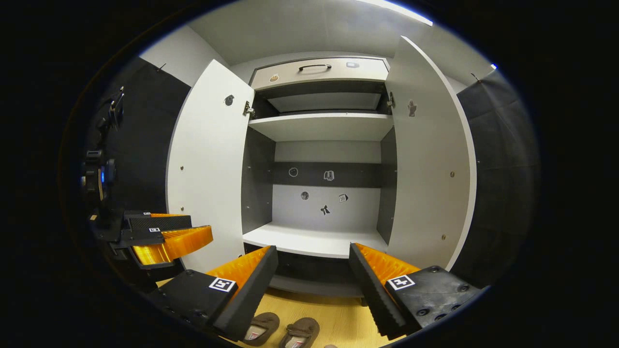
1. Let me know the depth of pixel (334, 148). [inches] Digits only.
27.1
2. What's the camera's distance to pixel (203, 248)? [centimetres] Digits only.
28.3
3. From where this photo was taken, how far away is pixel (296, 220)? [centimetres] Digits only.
69.9
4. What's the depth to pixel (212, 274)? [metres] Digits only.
0.073
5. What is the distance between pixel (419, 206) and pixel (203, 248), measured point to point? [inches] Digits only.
20.4
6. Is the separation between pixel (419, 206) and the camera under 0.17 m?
nope
